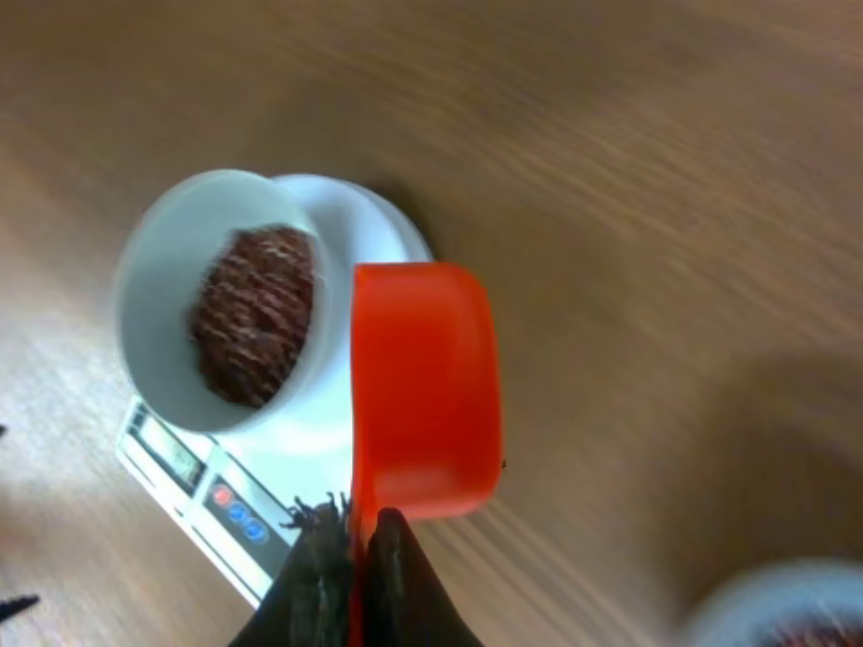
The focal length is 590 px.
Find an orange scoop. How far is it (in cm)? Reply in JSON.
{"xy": [427, 380], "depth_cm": 10.8}
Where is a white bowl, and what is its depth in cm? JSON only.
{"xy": [225, 200], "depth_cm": 28.8}
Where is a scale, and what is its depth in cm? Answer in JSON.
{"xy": [222, 484], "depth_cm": 33.1}
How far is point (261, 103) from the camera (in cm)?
37.4
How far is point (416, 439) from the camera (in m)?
0.106
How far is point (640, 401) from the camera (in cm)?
25.9
